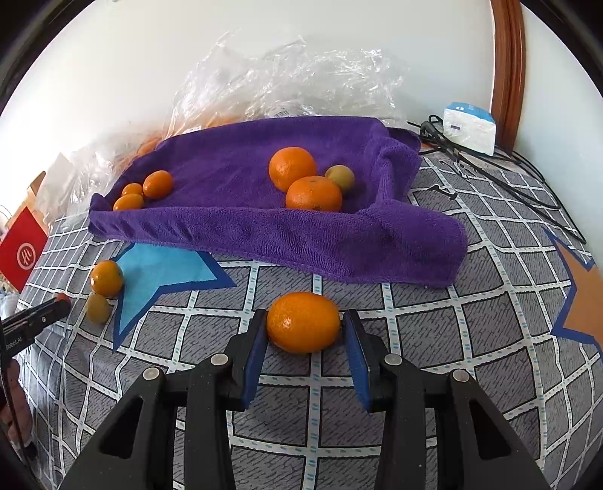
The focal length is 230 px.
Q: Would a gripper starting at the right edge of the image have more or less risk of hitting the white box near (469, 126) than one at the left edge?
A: More.
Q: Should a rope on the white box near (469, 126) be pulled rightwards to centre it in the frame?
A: No.
